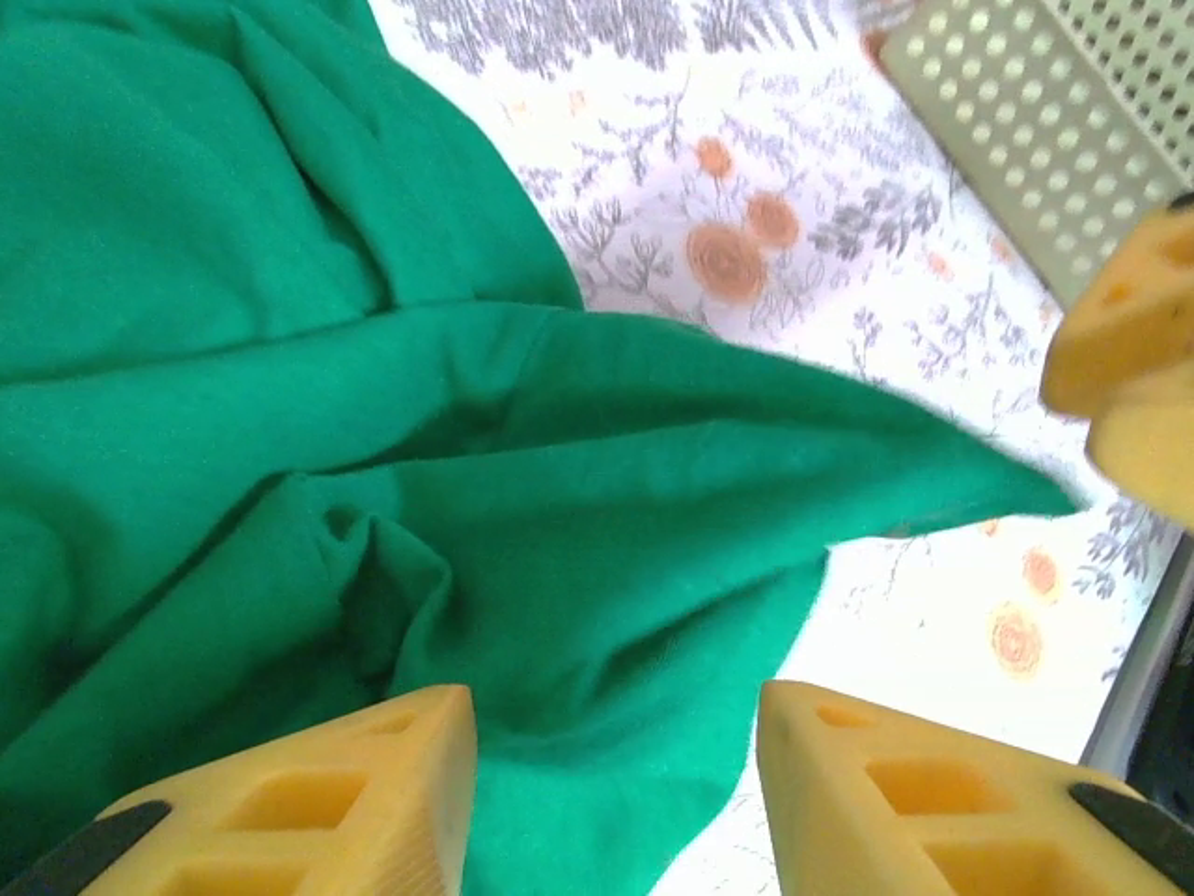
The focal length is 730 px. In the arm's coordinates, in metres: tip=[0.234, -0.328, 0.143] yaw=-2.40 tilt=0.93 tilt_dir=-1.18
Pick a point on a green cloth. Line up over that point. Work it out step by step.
Green cloth: at (333, 462)
Spot straight below the gripper: (529, 726)
Error right in the picture: about -0.036 m
Error up in the picture: about 0.053 m
Picture right, in the arm's axes = (cos(yaw), sin(yaw)) = (cos(-2.40), sin(-2.40)) = (-0.737, -0.675)
Picture up, in the arm's axes = (-sin(yaw), cos(yaw)) = (0.675, -0.737)
Move = error right * picture right + error up * picture up = -0.036 * (-0.737, -0.675) + 0.053 * (0.675, -0.737) = (0.062, -0.015) m
New position = tip + move = (0.234, -0.328) + (0.062, -0.015) = (0.296, -0.343) m
Distance to move = sqrt(0.062^2 + (-0.015)^2) = 0.064 m
Lined up before the move (within 0.02 m)? 0.064 >= 0.02, so no
